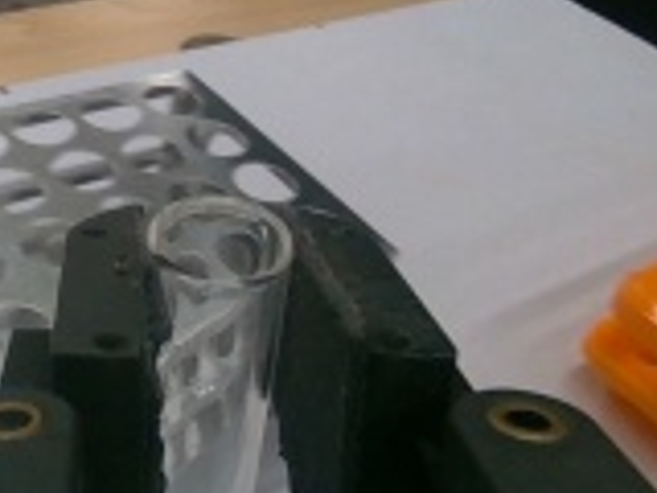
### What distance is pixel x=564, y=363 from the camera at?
Along the camera's viewing axis, pixel x=564, y=363 is 35.5 centimetres out.

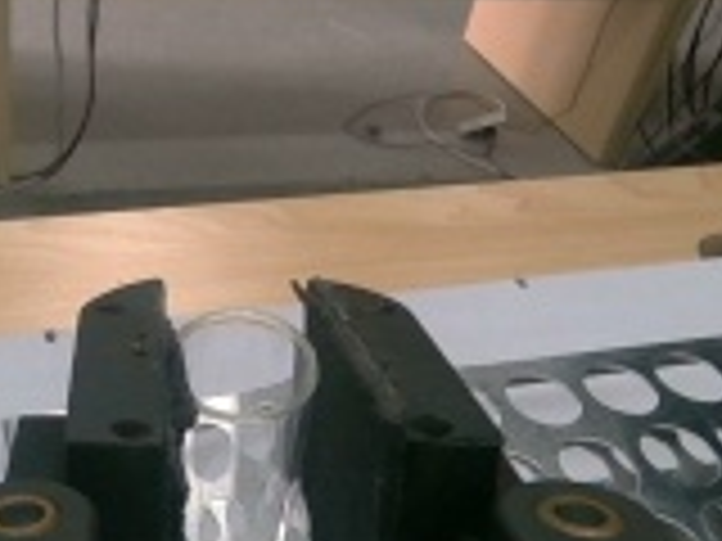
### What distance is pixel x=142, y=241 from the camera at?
Along the camera's viewing axis, pixel x=142, y=241 is 43.7 centimetres out.

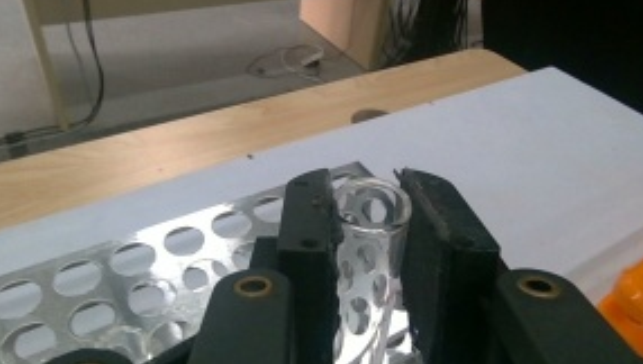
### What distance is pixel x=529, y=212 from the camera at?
Along the camera's viewing axis, pixel x=529, y=212 is 37.6 centimetres out.

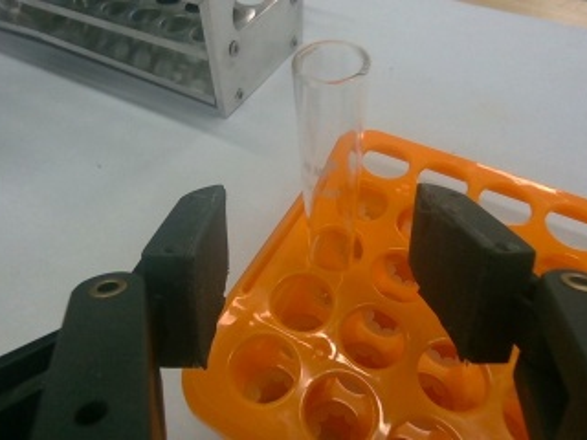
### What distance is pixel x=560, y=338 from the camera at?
Along the camera's viewing axis, pixel x=560, y=338 is 6.0 centimetres out.

